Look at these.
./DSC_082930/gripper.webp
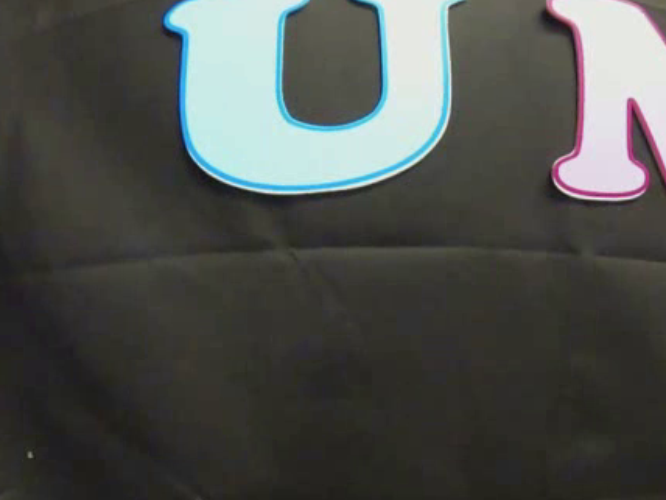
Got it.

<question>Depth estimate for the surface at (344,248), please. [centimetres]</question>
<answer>Relative to the camera, the surface at (344,248) sits at a depth of 53.8 centimetres.</answer>
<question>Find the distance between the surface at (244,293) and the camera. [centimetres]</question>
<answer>The camera's distance to the surface at (244,293) comes out to 54.6 centimetres.</answer>
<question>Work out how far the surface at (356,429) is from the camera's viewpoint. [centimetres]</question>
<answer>The surface at (356,429) has a depth from the camera of 55.0 centimetres.</answer>
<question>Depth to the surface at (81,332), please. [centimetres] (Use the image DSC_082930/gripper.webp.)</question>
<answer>In camera coordinates, the surface at (81,332) has a depth of 55.9 centimetres.</answer>
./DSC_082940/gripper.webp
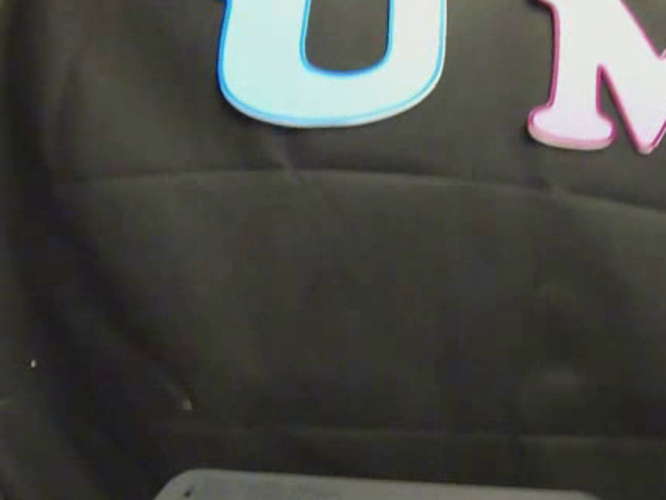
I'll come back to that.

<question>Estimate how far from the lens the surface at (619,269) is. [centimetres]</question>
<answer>From the viewpoint of this photo, the surface at (619,269) is 59.4 centimetres away.</answer>
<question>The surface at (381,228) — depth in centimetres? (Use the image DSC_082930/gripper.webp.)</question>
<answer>The distance from the camera to the surface at (381,228) is 53.4 centimetres.</answer>
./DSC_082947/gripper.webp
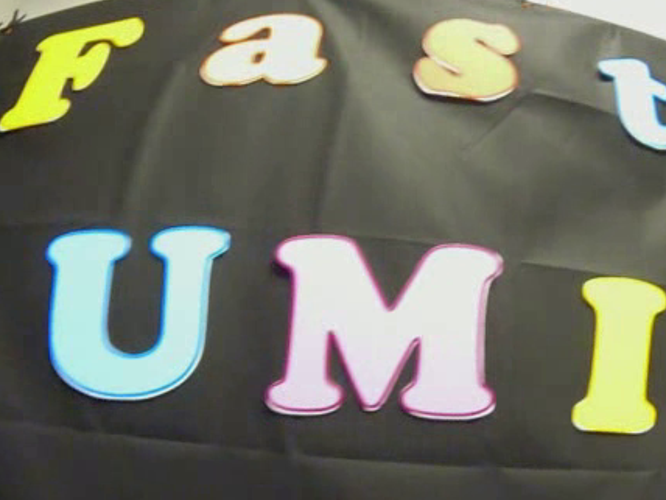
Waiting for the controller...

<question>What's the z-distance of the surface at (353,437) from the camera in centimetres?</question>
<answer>The camera's distance to the surface at (353,437) comes out to 72.6 centimetres.</answer>
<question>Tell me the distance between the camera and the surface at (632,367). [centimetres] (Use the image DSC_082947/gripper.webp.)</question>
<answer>The surface at (632,367) appears at a camera distance of 73.6 centimetres.</answer>
